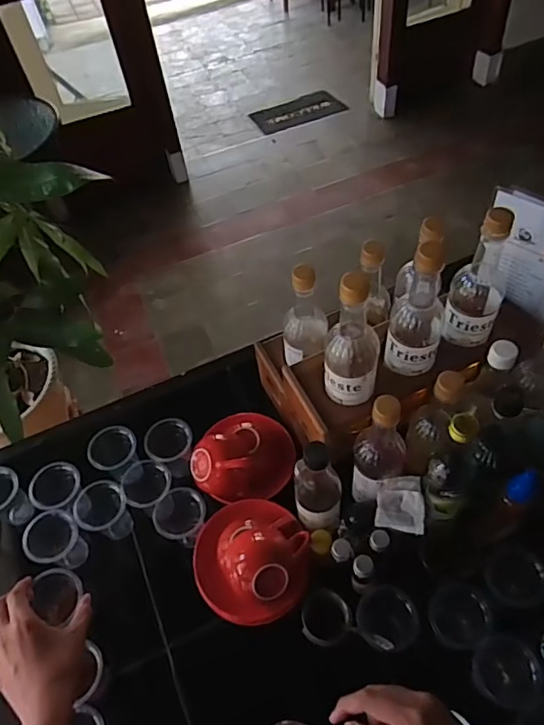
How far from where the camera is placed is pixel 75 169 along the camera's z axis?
614mm

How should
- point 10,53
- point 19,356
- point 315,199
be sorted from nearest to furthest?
1. point 19,356
2. point 10,53
3. point 315,199

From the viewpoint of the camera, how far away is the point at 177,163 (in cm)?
260.9

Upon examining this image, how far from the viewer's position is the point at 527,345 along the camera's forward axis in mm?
768

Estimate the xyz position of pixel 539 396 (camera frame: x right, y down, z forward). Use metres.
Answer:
(0.378, 0.048, 0.744)

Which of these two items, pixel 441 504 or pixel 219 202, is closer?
pixel 441 504

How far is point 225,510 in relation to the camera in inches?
30.28

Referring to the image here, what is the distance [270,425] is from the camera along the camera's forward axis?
2.853 ft

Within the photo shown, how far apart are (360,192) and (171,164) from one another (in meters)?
0.934

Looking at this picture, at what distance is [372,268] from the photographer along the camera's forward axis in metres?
0.708

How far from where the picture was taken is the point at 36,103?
78.51 inches

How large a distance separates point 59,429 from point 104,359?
0.509 ft

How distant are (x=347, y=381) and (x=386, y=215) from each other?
1.932m

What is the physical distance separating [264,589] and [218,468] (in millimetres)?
179

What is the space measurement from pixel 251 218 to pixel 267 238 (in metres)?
0.386

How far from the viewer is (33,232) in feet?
3.359

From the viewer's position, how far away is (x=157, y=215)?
2.507 meters

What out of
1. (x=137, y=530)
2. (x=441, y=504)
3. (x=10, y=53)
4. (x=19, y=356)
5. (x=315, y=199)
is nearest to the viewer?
(x=441, y=504)

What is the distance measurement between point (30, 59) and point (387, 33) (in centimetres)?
156.9

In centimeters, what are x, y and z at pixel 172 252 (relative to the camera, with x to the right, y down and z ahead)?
(-44.9, -49.9, 238.4)

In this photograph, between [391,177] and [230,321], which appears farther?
[391,177]

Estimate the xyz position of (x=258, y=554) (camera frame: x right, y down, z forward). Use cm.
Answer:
(-1.7, 25.1, 68.8)

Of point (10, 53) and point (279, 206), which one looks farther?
point (279, 206)
